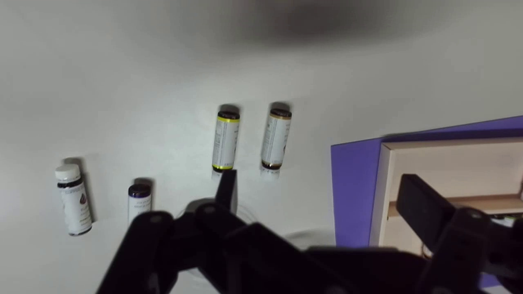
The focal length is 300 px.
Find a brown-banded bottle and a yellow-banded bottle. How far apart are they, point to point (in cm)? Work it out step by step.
Brown-banded bottle: pixel (276, 138), depth ≈ 32.9 cm
Yellow-banded bottle: pixel (226, 140), depth ≈ 31.7 cm
Offset in the image plane ≈ 5.4 cm
Depth offset = 32.9 − 31.7 = 1.2 cm
Distance = √(offset in the image plane² + depth offset²) = √(5.4² + 1.2²) = 5.5 cm
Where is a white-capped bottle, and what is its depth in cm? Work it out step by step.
Location: (77, 204)
Edges: (66, 163), (81, 234)
Size in pixels = √((81 − 66)² + (234 − 163)²) = 73 px
Physical size ≈ 8.1 cm
Depth = focal length × physical size ÷ size in pixels = 300 × 8.1 ÷ 73 = 33.3 cm
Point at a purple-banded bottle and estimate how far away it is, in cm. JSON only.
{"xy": [139, 202], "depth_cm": 33.3}
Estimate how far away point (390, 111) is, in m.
0.346
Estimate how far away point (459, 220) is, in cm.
11.0
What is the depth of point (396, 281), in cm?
8.3
